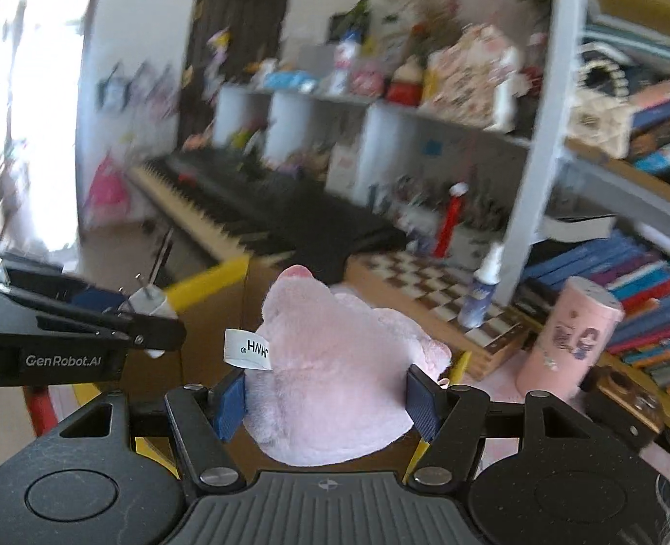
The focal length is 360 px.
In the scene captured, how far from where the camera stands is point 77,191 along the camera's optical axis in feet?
6.260

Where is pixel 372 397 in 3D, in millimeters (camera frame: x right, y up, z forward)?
(13, -42, 116)

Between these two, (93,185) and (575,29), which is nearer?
(575,29)

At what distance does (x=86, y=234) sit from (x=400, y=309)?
239.1 cm

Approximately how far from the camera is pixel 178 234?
27.85 inches

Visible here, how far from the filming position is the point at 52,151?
5.836 ft

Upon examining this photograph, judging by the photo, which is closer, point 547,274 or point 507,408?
point 507,408

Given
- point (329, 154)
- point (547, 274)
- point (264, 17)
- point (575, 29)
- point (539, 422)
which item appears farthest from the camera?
point (264, 17)

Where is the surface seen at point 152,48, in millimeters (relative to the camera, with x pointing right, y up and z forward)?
(-1157, 1452, 1799)

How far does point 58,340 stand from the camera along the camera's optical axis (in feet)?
0.304

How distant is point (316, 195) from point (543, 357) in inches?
23.34

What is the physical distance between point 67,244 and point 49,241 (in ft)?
0.627

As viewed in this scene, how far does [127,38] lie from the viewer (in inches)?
65.14

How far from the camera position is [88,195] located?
1.964 metres

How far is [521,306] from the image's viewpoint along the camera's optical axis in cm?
53.8

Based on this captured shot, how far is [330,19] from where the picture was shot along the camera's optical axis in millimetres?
1055

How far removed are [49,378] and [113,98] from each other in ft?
7.936

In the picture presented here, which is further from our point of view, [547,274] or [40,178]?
[40,178]

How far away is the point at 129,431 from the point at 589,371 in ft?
1.756

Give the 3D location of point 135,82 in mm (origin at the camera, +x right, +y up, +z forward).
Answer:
(-1260, 1227, 1837)

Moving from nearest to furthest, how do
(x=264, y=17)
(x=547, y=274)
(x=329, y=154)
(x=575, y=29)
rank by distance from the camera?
(x=575, y=29) < (x=547, y=274) < (x=329, y=154) < (x=264, y=17)

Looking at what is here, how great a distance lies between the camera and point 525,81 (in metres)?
0.459

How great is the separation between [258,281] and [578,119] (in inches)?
19.17
